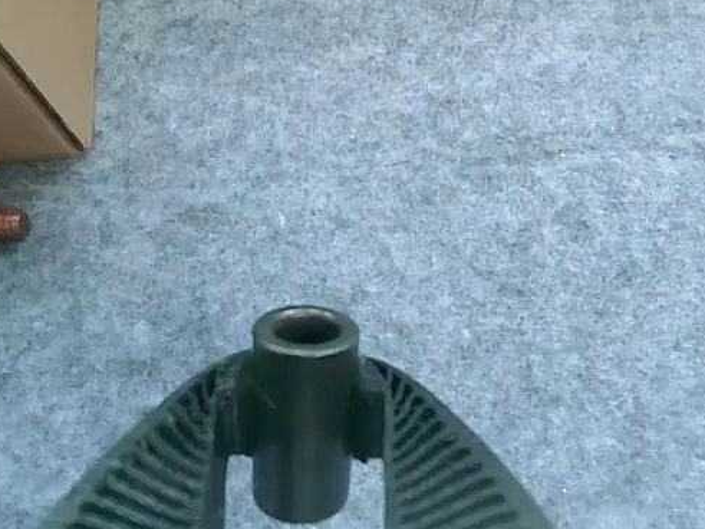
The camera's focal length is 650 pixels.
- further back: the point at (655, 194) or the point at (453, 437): The point at (655, 194)
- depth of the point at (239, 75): 20.6 cm
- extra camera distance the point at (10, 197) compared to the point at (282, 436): 8.5 cm
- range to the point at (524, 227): 18.6 cm
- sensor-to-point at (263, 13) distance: 21.3 cm
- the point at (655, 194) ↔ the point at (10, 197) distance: 19.0 cm
